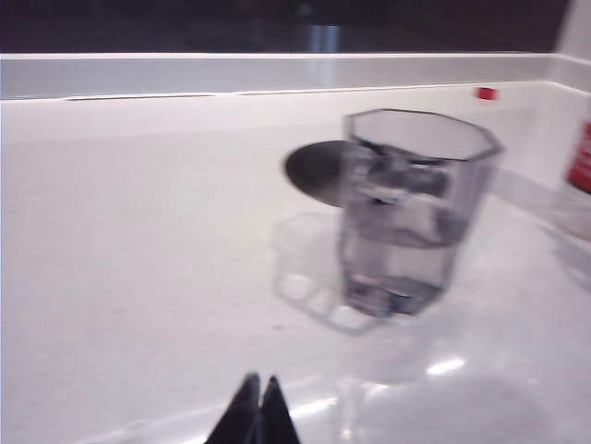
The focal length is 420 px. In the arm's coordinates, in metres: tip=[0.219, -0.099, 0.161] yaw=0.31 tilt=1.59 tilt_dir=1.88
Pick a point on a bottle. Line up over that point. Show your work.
Bottle: pixel (573, 207)
Going straight down, the gripper lands: below the image
Error right in the image ≈ 0.258 m
Error up in the image ≈ 0.284 m
Image right, in the arm's axes = (cos(yaw), sin(yaw)) = (cos(0.31), sin(0.31)) = (0.952, 0.305)
Image up, in the arm's axes = (-sin(yaw), cos(yaw)) = (-0.305, 0.952)
Move = error right × image right + error up × image up = 0.258 × (0.952, 0.305) + 0.284 × (-0.305, 0.952) = (0.159, 0.349) m
Target = tip + move = (0.219, -0.099) + (0.159, 0.349) = (0.378, 0.250) m
Length of the move = √(0.159² + 0.349²) = 0.384 m
Already lined up (within 0.02 m)? 0.384 ≥ 0.02, so no
